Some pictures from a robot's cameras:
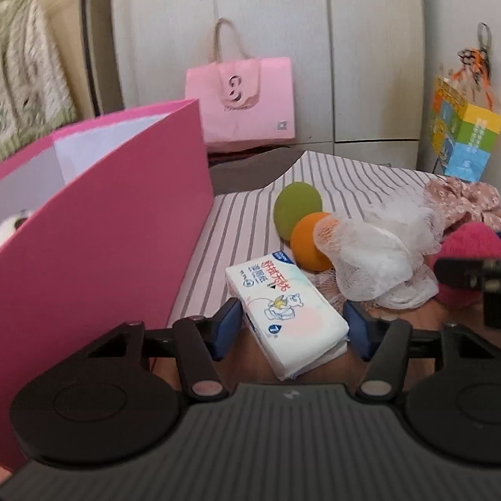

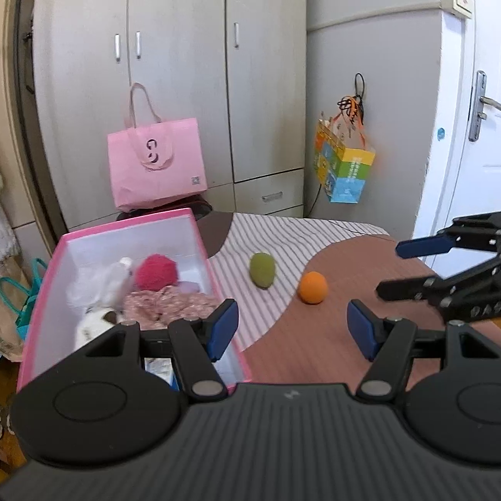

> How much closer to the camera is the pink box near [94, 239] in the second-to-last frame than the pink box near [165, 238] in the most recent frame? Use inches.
11.6 inches.
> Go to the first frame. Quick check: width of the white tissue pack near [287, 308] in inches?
1.7 inches.
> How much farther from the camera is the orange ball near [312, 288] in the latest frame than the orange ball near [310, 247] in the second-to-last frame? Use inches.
7.8 inches.
